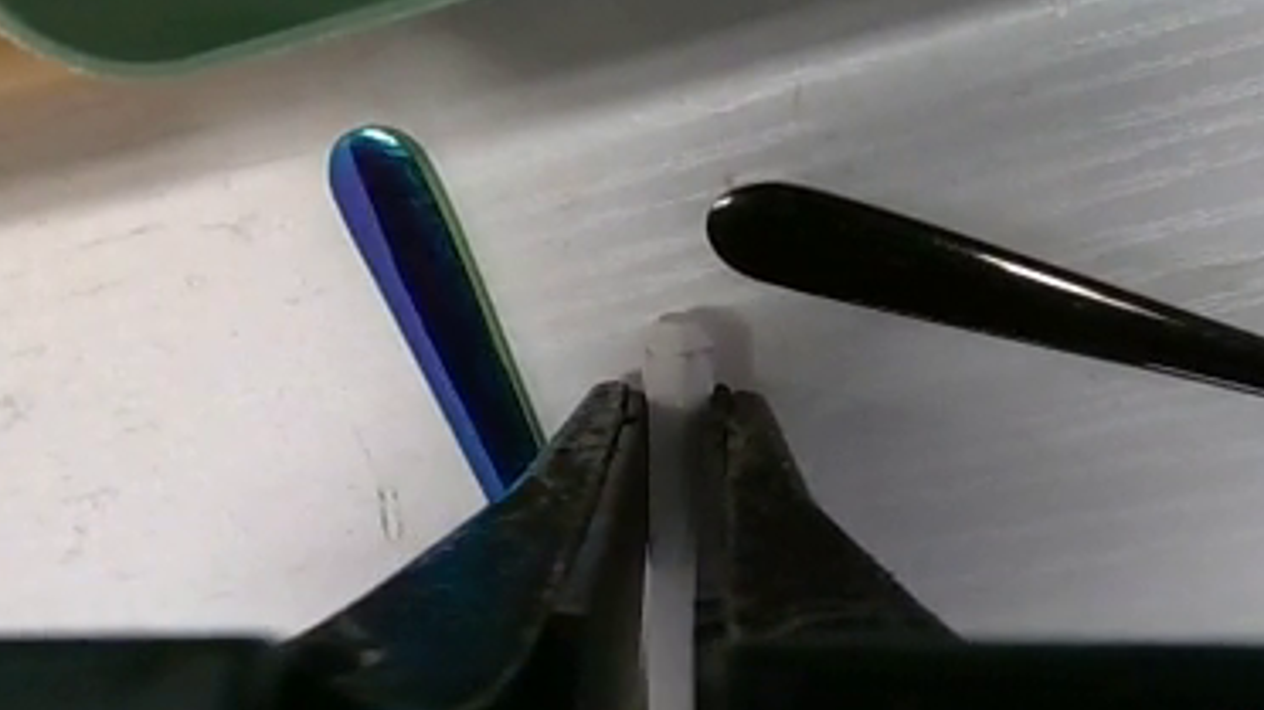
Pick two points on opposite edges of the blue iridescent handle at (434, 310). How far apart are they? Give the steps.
Actual size ≈ 1.1 cm
Endpoints: (399, 328), (485, 285)
Size in the image = √((485 − 399)² + (328 − 285)²) = 96 px
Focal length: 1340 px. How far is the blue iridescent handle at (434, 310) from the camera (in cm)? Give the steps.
Depth = focal length × actual size / size in the image = 1340 × 1.1 / 96 = 15.4 cm
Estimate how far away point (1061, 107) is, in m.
0.139
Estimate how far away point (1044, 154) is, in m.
0.140
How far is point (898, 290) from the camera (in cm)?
14.5
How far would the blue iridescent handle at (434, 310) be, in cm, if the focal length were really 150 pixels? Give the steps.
Depth = focal length × actual size / size in the image = 150 × 1.1 / 96 = 1.7 cm
